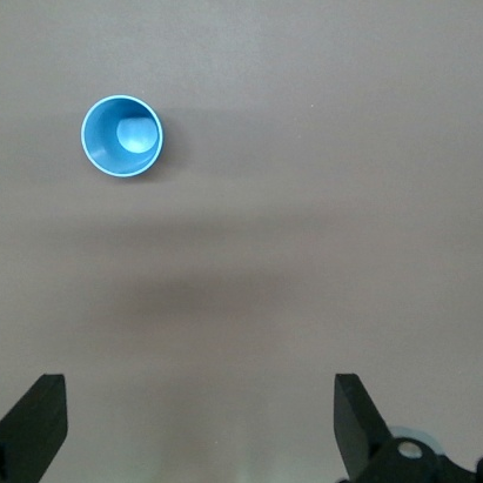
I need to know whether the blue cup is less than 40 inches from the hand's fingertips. Yes
